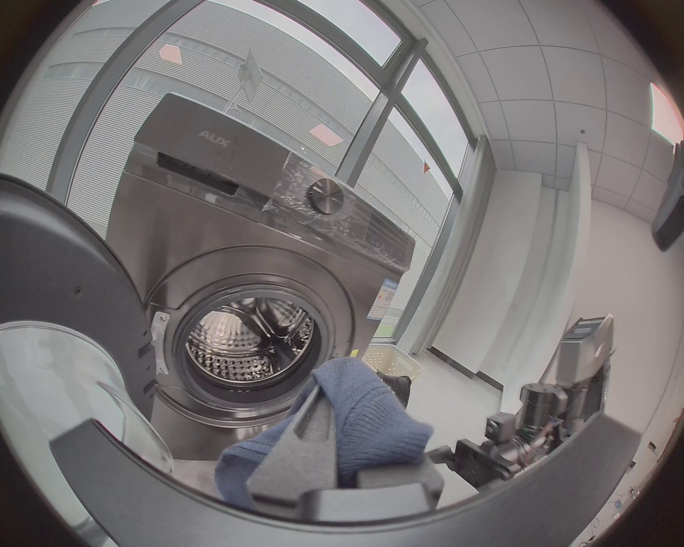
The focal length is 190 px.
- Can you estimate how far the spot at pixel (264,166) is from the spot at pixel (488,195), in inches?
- 118.7 inches
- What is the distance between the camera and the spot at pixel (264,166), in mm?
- Maybe 225 millimeters.
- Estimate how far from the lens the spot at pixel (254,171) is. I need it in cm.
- Somewhere near 21.9 centimeters.
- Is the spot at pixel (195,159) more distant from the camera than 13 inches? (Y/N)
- N
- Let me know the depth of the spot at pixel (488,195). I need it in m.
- Close to 2.069 meters.
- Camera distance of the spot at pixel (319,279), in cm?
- The spot at pixel (319,279) sits about 34.9 centimeters away.
